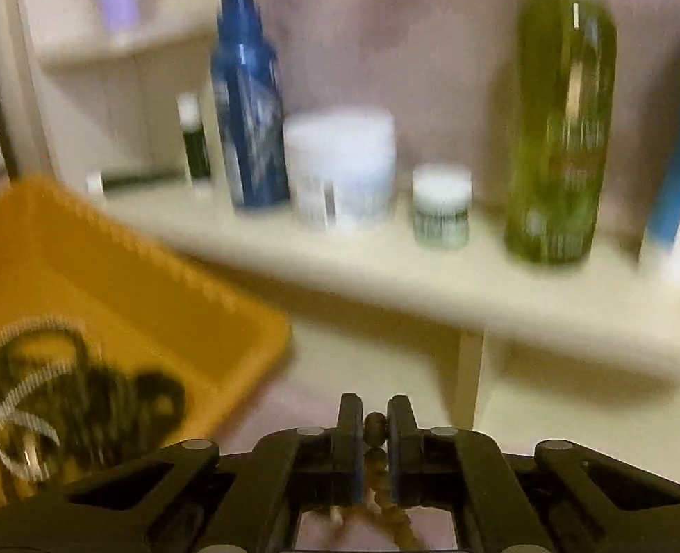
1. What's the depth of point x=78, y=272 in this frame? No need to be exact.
~38 cm.
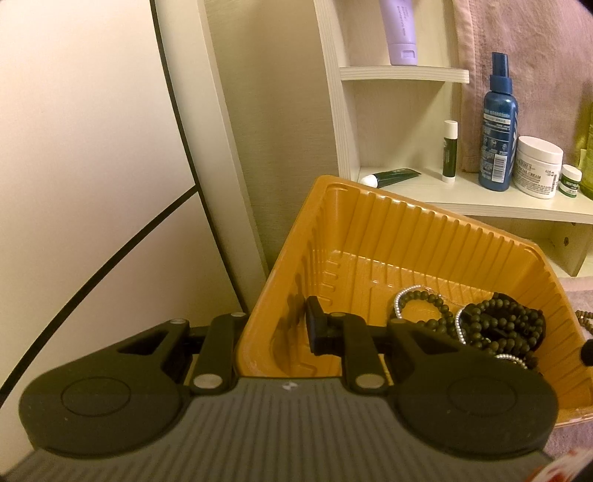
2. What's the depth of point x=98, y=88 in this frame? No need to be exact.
~20 cm.
